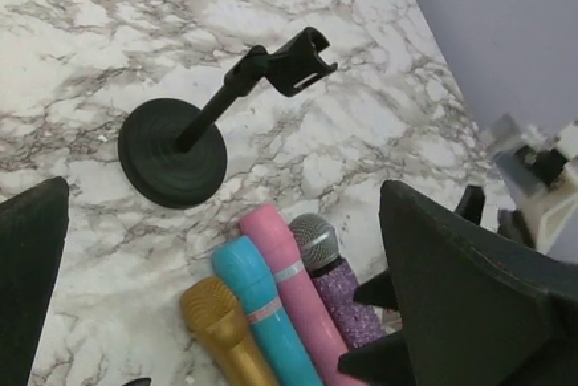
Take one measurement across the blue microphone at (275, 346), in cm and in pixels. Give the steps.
Physical size ≈ 3.3 cm
Endpoints: (263, 354), (296, 334)
Size in pixels = √((296 − 263)² + (354 − 334)²) = 39 px
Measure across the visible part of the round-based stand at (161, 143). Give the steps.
Physical size ≈ 10.9 cm
Endpoints: (131, 113), (212, 194)
Size in pixels = √((212 − 131)² + (194 − 113)²) = 115 px
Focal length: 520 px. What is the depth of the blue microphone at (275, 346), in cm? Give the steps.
Depth = focal length × physical size / size in pixels = 520 × 3.3 / 39 = 44.0 cm
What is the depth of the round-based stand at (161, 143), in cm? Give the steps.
Depth = focal length × physical size / size in pixels = 520 × 10.9 / 115 = 49.3 cm
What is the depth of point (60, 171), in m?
0.445
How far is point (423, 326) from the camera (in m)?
0.113
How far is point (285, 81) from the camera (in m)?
0.407
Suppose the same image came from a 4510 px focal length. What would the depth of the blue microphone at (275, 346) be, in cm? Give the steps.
Depth = focal length × physical size / size in pixels = 4510 × 3.3 / 39 = 381.6 cm
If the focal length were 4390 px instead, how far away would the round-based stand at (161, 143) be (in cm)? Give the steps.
Depth = focal length × physical size / size in pixels = 4390 × 10.9 / 115 = 416.1 cm
